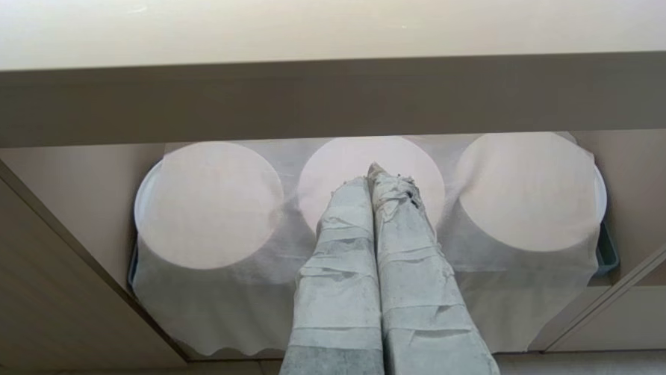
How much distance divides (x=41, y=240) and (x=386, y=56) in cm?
47.3

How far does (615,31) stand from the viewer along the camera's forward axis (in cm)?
37.0

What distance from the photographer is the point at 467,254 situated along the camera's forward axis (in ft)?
2.436

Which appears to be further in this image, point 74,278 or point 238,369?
point 238,369

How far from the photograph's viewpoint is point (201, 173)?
812 millimetres

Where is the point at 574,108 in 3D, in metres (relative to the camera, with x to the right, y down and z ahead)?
(0.209, -0.068, 0.418)

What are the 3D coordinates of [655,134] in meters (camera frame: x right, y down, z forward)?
(0.451, -0.074, 0.668)

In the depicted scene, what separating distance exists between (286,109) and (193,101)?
7.6 cm

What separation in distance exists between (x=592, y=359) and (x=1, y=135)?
1205 millimetres

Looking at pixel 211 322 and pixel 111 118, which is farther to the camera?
pixel 211 322

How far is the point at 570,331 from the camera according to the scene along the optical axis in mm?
947

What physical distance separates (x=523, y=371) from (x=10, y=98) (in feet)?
3.603

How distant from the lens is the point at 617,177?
75.0cm

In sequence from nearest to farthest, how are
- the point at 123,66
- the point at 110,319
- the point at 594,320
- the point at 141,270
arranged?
the point at 123,66, the point at 141,270, the point at 110,319, the point at 594,320

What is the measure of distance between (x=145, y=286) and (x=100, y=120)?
397 millimetres

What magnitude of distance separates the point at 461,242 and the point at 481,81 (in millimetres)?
411

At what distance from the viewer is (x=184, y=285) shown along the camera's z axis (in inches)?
28.95

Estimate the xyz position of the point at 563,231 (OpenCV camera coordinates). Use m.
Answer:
(0.357, 0.068, 0.738)

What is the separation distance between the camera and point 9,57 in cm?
36.3

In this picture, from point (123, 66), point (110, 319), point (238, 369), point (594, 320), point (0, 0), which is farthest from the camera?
point (238, 369)

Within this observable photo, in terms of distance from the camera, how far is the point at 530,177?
79.5cm

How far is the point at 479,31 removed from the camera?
0.371 metres

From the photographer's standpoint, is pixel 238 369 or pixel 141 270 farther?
pixel 238 369
